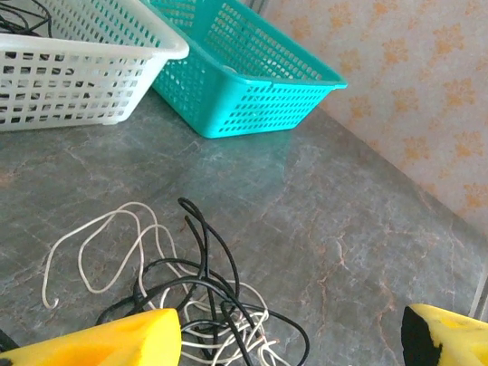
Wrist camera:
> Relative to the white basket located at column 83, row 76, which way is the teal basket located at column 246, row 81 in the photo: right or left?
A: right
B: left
A
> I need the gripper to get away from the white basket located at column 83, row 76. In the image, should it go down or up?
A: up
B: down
B
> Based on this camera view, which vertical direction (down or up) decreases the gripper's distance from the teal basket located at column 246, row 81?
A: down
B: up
B
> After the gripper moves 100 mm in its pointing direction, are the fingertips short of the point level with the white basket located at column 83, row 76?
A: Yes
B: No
A
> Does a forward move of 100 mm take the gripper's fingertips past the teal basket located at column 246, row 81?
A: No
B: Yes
A
